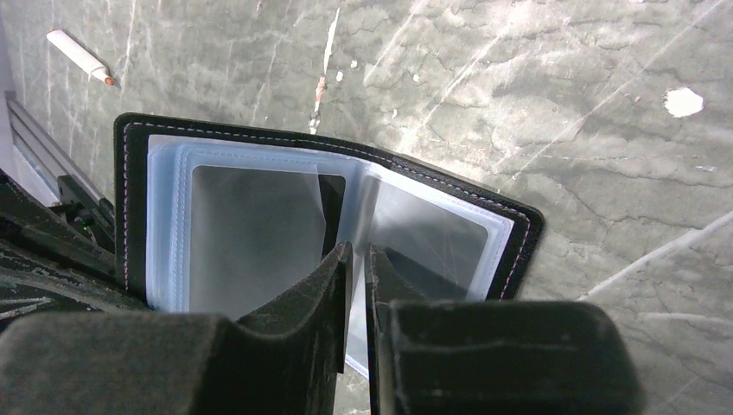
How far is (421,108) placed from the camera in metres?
0.134

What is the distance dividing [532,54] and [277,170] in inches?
3.51

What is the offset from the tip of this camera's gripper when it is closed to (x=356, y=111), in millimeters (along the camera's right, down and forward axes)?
(-1, -56, 2)

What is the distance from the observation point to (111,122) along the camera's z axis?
11.97 inches

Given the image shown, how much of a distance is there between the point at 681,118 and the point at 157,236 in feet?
0.519

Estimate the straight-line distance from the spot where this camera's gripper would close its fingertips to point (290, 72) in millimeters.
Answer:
87

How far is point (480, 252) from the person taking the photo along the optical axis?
12.7 centimetres

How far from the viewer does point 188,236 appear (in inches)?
5.07

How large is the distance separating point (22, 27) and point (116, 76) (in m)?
0.223

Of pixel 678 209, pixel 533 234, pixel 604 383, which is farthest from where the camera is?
pixel 533 234

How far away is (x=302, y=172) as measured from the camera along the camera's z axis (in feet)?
0.447

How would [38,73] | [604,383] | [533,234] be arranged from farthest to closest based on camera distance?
[38,73], [533,234], [604,383]

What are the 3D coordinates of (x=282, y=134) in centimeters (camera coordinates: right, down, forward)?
(-3.2, -2.5, 13.3)

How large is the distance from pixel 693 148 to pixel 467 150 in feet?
0.194

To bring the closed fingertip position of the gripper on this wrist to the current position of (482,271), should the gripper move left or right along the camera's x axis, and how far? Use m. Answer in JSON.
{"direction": "right", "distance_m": 0.043}

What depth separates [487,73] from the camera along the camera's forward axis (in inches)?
4.62

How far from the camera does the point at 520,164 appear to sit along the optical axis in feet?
0.385

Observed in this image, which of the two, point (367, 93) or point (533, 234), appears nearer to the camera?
point (533, 234)

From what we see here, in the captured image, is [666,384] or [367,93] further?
[367,93]

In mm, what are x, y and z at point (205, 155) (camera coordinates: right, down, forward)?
(-55, -17, 123)

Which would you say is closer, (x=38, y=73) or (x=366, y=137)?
(x=366, y=137)

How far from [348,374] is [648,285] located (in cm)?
14.1

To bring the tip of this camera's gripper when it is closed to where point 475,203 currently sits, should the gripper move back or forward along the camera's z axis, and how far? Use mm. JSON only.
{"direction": "back", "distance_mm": 24}

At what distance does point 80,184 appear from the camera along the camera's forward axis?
0.381 metres

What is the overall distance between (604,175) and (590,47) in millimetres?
35

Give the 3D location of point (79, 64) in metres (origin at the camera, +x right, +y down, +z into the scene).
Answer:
(-0.227, -0.109, 0.287)

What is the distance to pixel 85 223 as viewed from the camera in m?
0.361
